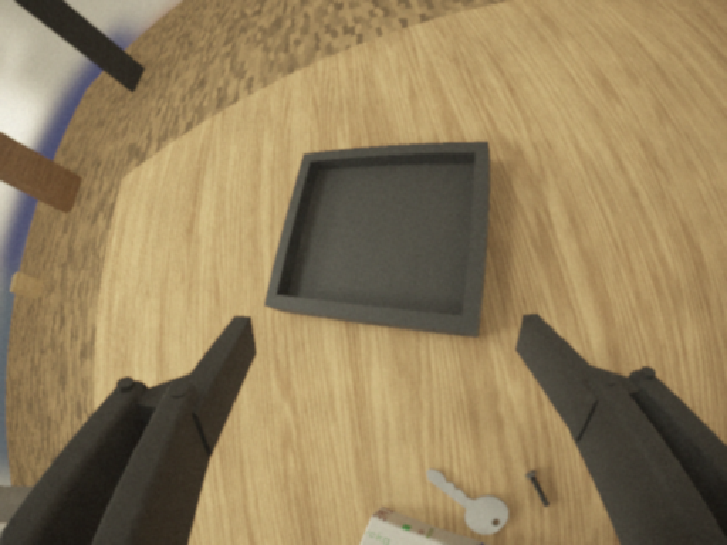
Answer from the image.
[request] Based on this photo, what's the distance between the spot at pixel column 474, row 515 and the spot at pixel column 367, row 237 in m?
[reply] 0.152 metres
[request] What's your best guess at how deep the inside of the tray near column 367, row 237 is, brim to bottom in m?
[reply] 0.011 metres
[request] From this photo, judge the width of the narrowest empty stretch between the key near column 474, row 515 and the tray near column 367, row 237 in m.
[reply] 0.065 metres
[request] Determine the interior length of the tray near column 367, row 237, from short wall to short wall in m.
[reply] 0.099 metres
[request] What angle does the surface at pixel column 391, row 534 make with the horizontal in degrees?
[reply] 1 deg
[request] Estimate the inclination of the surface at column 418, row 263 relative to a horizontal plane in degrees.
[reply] 0 deg
